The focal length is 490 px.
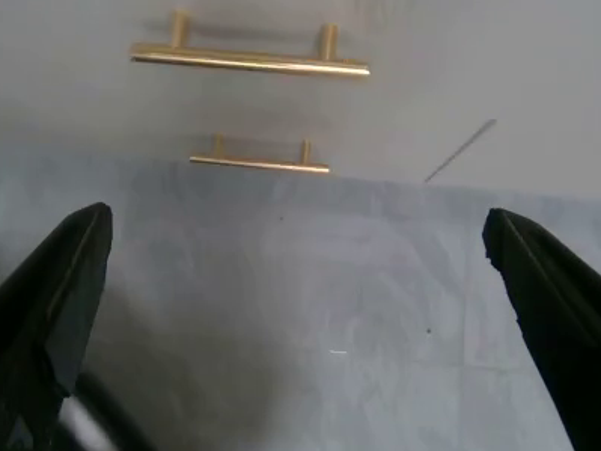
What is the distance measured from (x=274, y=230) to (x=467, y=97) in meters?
0.348

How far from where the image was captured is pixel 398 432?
63.9cm

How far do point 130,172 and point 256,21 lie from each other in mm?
432

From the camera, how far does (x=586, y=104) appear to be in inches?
14.59

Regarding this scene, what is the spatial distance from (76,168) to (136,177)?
0.086 meters

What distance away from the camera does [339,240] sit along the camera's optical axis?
2.192 feet

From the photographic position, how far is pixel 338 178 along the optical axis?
684 mm

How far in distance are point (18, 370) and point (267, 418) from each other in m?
0.621

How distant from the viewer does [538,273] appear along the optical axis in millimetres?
108

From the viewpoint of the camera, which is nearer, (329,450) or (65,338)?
(65,338)

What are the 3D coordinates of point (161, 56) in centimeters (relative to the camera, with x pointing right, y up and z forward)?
(-8.2, 9.9, 28.7)

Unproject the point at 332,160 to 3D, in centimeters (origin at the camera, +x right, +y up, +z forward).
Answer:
(3.3, 6.8, 52.4)

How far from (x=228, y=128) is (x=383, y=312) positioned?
1.090 feet

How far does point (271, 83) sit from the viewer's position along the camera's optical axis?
0.363 m

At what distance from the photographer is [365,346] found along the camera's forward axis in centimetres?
64.5

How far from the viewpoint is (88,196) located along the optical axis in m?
0.665

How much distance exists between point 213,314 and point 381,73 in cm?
41.3

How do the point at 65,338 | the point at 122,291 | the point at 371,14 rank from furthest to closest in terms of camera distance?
the point at 122,291 > the point at 371,14 > the point at 65,338

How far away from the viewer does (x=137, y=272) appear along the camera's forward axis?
0.647 m

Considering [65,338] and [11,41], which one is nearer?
[65,338]

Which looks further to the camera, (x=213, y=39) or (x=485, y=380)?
(x=485, y=380)

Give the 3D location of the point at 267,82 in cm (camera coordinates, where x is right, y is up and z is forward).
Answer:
(-2.4, 10.4, 36.1)

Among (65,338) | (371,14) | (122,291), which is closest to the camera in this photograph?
(65,338)
